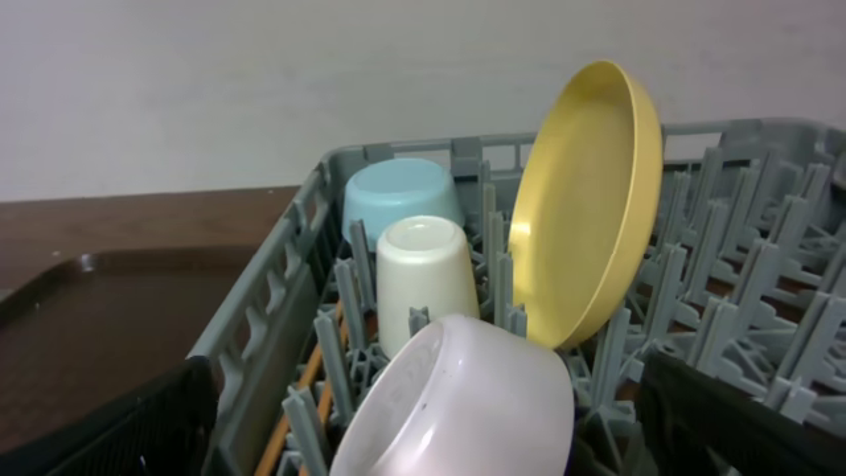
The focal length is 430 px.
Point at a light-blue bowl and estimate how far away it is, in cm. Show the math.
Pixel: (401, 189)
Edge pixels: (344, 215), (453, 184)
Size in pixels = √((453 − 344)² + (215 − 184)²) = 113 px
Real size ≈ 9.9 cm
Depth = focal length × real size / size in pixels = 430 × 9.9 / 113 = 37.7 cm
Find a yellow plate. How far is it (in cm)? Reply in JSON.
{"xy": [586, 206], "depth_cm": 29.0}
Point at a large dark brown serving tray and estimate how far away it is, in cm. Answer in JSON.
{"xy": [103, 321], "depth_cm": 39.8}
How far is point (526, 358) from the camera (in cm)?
16.5
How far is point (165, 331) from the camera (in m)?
0.38
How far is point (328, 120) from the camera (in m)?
0.59
